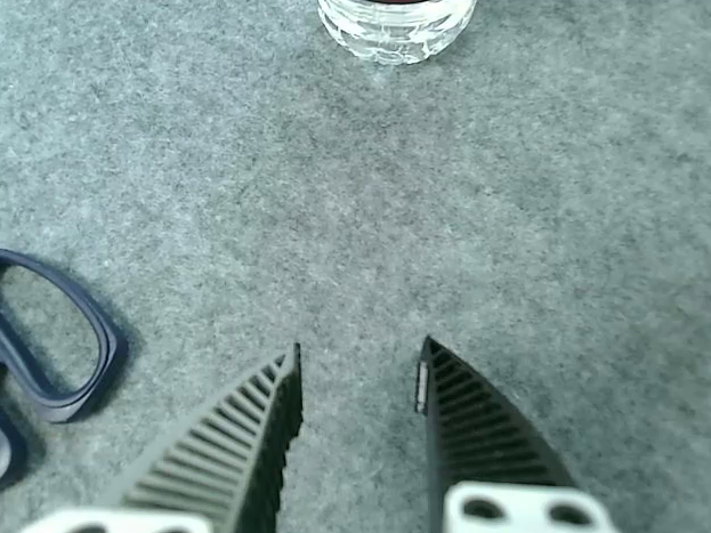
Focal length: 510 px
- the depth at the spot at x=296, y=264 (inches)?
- About 6.8 in.
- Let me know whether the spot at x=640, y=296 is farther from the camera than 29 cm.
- Nope.
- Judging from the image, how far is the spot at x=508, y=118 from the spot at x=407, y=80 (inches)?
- About 1.5 in.
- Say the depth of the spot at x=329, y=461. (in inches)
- About 6.1 in.
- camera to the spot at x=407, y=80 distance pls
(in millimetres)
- About 186 mm.
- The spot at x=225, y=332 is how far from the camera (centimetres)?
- About 16.7 cm.
